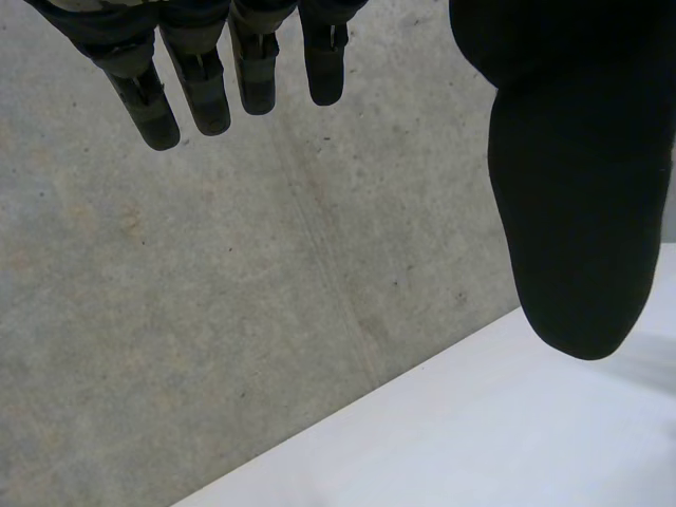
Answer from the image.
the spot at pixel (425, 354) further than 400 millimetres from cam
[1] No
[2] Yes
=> 2
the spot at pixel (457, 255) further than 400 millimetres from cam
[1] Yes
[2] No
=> 1
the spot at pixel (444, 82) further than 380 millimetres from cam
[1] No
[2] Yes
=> 2
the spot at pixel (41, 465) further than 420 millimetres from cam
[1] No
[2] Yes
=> 2
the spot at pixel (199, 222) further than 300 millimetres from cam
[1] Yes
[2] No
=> 1
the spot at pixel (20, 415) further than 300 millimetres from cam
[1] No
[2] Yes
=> 2
